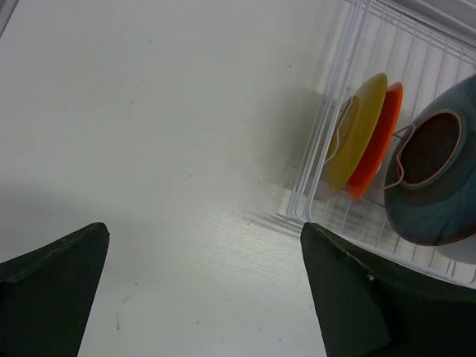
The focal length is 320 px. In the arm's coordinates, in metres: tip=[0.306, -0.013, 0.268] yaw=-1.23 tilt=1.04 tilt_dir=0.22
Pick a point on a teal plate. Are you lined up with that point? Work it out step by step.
Teal plate: at (435, 177)
Going straight down, the gripper lands at: (168, 237)
Offset right in the image ≈ 0.272 m
Offset up in the image ≈ 0.060 m
Image right, in the arm's axes = (cos(yaw), sin(yaw)) = (cos(-1.23), sin(-1.23)) = (0.334, -0.942)
Image up, in the arm's axes = (-sin(yaw), cos(yaw)) = (0.942, 0.334)
Move = offset right × image right + offset up × image up = 0.272 × (0.334, -0.942) + 0.060 × (0.942, 0.334) = (0.147, -0.236) m
Target = tip + move = (0.306, -0.013) + (0.147, -0.236) = (0.453, -0.249) m
Length of the move = √(0.147² + (-0.236)²) = 0.278 m
Lined up (within 0.02 m)? 0.278 ≥ 0.02, so no
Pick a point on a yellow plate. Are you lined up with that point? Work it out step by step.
Yellow plate: at (358, 128)
Going straight down, the gripper lands at: (168, 237)
Offset right in the image ≈ 0.185 m
Offset up in the image ≈ 0.109 m
Image right, in the arm's axes = (cos(yaw), sin(yaw)) = (cos(-1.23), sin(-1.23)) = (0.334, -0.942)
Image up, in the arm's axes = (-sin(yaw), cos(yaw)) = (0.942, 0.334)
Move = offset right × image right + offset up × image up = 0.185 × (0.334, -0.942) + 0.109 × (0.942, 0.334) = (0.164, -0.138) m
Target = tip + move = (0.306, -0.013) + (0.164, -0.138) = (0.470, -0.151) m
Length of the move = √(0.164² + (-0.138)²) = 0.214 m
Lined up (within 0.02 m)? 0.214 ≥ 0.02, so no
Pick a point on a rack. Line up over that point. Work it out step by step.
Rack: at (324, 116)
Going straight down, the gripper lands at: (168, 237)
Offset right in the image ≈ 0.218 m
Offset up in the image ≈ 0.173 m
Image right, in the arm's axes = (cos(yaw), sin(yaw)) = (cos(-1.23), sin(-1.23)) = (0.334, -0.942)
Image up, in the arm's axes = (-sin(yaw), cos(yaw)) = (0.942, 0.334)
Move = offset right × image right + offset up × image up = 0.218 × (0.334, -0.942) + 0.173 × (0.942, 0.334) = (0.236, -0.148) m
Target = tip + move = (0.306, -0.013) + (0.236, -0.148) = (0.542, -0.161) m
Length of the move = √(0.236² + (-0.148)²) = 0.279 m
Already lined up (within 0.02 m)? 0.279 ≥ 0.02, so no
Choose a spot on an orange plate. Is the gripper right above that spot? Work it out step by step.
Orange plate: at (379, 145)
Going straight down, the gripper lands at: (168, 237)
Offset right in the image ≈ 0.203 m
Offset up in the image ≈ 0.090 m
Image right, in the arm's axes = (cos(yaw), sin(yaw)) = (cos(-1.23), sin(-1.23)) = (0.334, -0.942)
Image up, in the arm's axes = (-sin(yaw), cos(yaw)) = (0.942, 0.334)
Move = offset right × image right + offset up × image up = 0.203 × (0.334, -0.942) + 0.090 × (0.942, 0.334) = (0.153, -0.161) m
Target = tip + move = (0.306, -0.013) + (0.153, -0.161) = (0.459, -0.174) m
Length of the move = √(0.153² + (-0.161)²) = 0.222 m
Lined up (within 0.02 m)? 0.222 ≥ 0.02, so no
